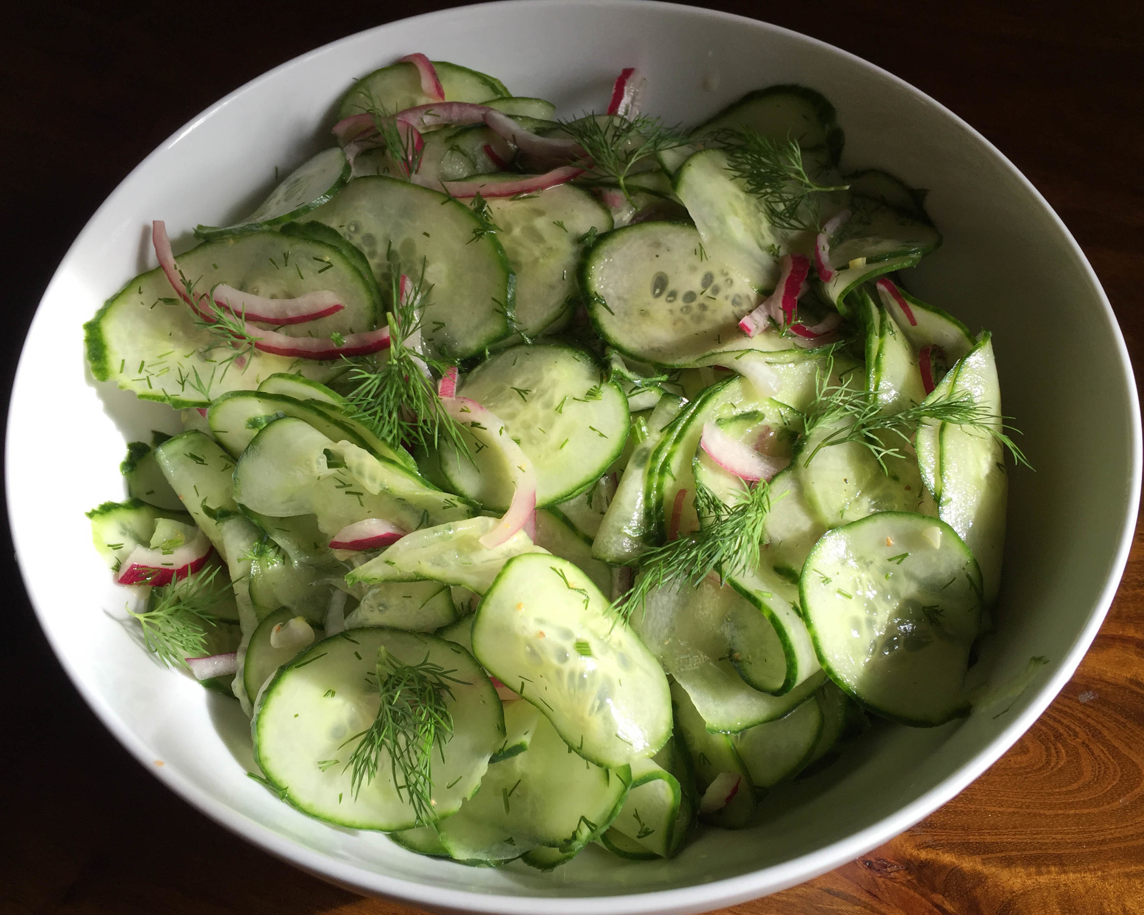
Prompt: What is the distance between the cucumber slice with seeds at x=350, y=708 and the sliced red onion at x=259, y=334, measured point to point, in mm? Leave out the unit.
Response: 85

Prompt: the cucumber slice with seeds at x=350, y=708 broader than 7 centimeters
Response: nope

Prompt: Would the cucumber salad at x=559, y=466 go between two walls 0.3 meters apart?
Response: yep

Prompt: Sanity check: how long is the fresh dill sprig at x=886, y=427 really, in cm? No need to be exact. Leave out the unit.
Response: 4

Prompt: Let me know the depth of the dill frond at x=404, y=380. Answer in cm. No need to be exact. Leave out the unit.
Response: 24

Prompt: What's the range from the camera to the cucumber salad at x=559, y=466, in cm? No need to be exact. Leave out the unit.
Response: 24

